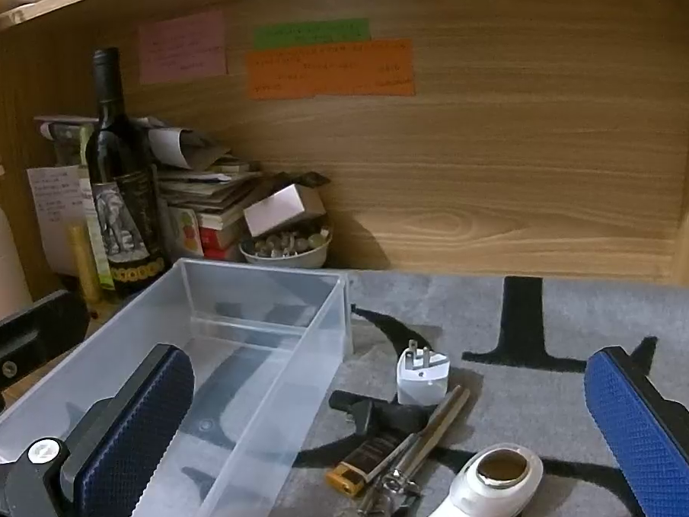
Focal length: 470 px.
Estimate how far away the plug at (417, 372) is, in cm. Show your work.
True size: about 3.8 cm
Opposite edges: (396, 371), (448, 375)
Size in pixels = sqrt((448 - 396)^2 + (375 - 371)^2) = 52 px
Depth = focal length * true size / size in pixels = 470 * 3.8 / 52 = 34.3 cm
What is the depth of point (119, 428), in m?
0.072
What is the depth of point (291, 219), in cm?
52.8
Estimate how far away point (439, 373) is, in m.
0.330
